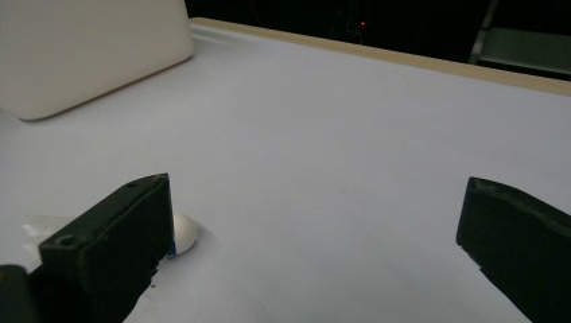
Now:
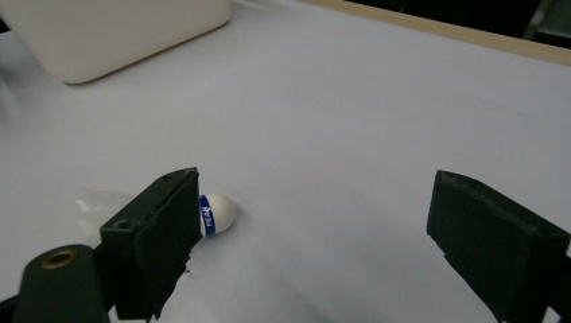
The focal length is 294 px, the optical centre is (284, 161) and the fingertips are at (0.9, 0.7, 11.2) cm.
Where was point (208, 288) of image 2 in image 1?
[167, 310]
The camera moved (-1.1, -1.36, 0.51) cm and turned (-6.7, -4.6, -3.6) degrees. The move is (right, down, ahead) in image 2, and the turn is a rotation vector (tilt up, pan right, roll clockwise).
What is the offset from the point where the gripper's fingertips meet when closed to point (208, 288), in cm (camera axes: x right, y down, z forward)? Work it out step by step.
Same point in image 1: (167, 310)
Lens distortion: small
With the camera's turn undone = (167, 310) rotated by (6.7, 4.6, 3.6) degrees = (191, 259)
Shift in y = 259 - 288 = -29 px
Pixels from centre = 259 - 161 = 98 px
Depth = (focal length · move down - pixels from centre · move ahead) / shift = (294 · (-1.36) - 98 · 0.51) / (-29) = (-399.84 - 49.98) / (-29) = -449.82 / (-29) = 15.5 cm
Right of the camera = (x - centre x) · depth / focal length = (208 - 284) · 15.5 / 294 = -4.0 cm
Down from the camera = (y - centre y) · depth / focal length = (288 - 161) · 15.5 / 294 = 6.7 cm
From the fingertips = (right, down, depth) - fingertips = (-4.0, 6.7, 15.5) - (0.9, 0.7, 11.2) = (-4.9, 6.0, 4.3) cm
Between the fingers? no
